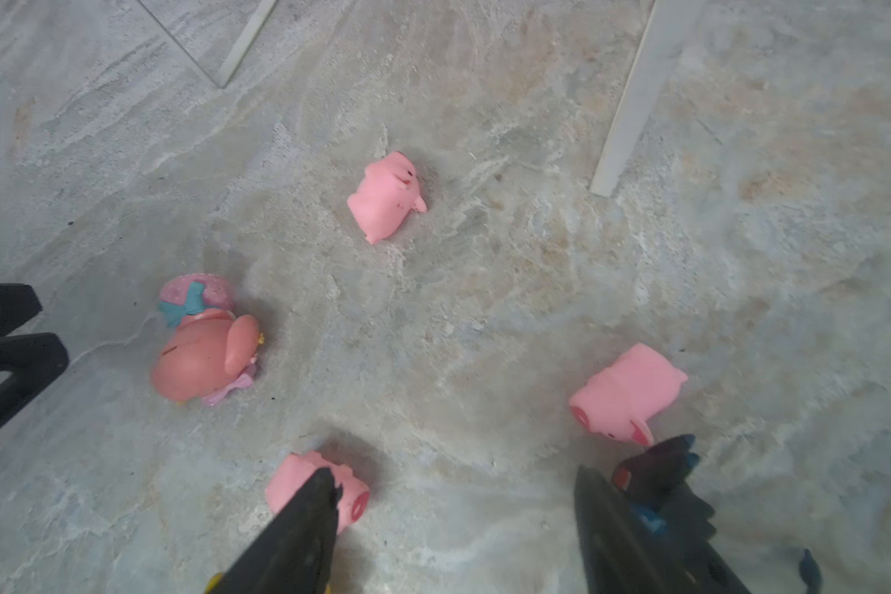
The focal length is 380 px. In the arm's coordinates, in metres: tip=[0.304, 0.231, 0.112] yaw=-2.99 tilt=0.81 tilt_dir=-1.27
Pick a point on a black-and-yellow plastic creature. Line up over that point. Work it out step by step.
Black-and-yellow plastic creature: at (661, 471)
Where the gripper would land: (494, 453)
Error right in the picture ≈ 0.065 m
Error up in the picture ≈ -0.002 m
Picture right, in the arm's axes = (cos(yaw), sin(yaw)) = (cos(-2.99), sin(-2.99)) = (-0.989, -0.151)
Picture up, in the arm's axes = (-sin(yaw), cos(yaw)) = (0.151, -0.989)
Move = error right × picture right + error up × picture up = 0.065 × (-0.989, -0.151) + (-0.002) × (0.151, -0.989) = (-0.065, -0.008) m
Goal = tip + move = (0.304, 0.231) + (-0.065, -0.008) = (0.239, 0.223) m
Distance to move = √((-0.065)² + (-0.008)²) = 0.065 m
Lined up before moving (within 0.02 m)? 0.065 ≥ 0.02, so no
